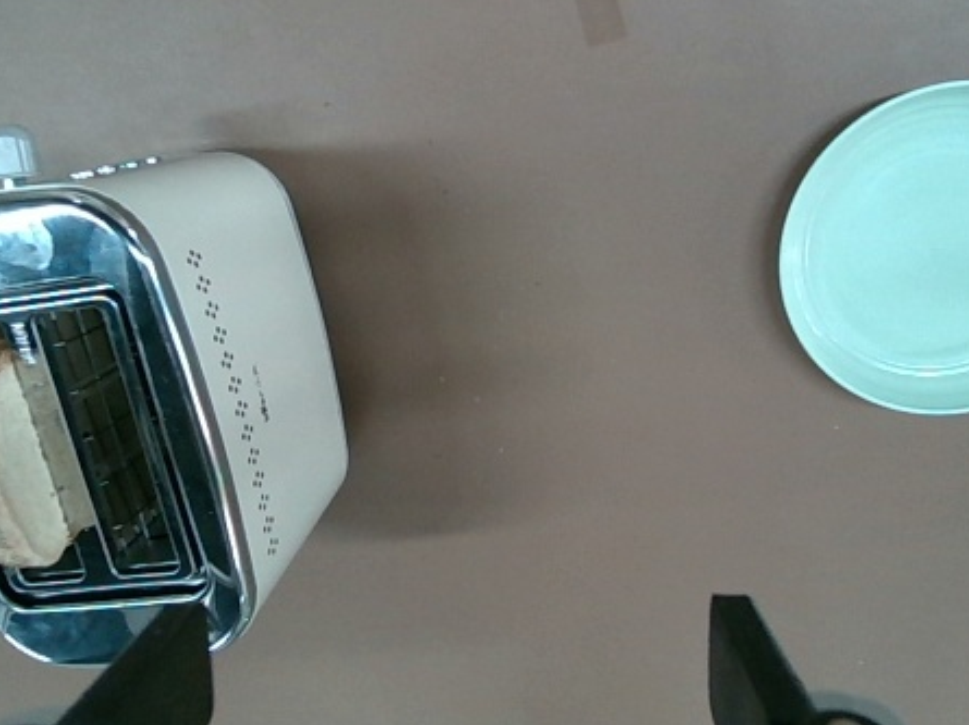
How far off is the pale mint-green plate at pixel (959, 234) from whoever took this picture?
Around 50 cm
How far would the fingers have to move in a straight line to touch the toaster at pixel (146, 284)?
Around 27 cm
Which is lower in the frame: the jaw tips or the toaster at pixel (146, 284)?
The jaw tips
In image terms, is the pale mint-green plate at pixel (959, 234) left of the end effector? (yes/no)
No
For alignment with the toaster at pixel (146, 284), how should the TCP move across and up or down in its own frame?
Left 16 cm, up 5 cm
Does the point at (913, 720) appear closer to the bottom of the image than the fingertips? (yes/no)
Yes
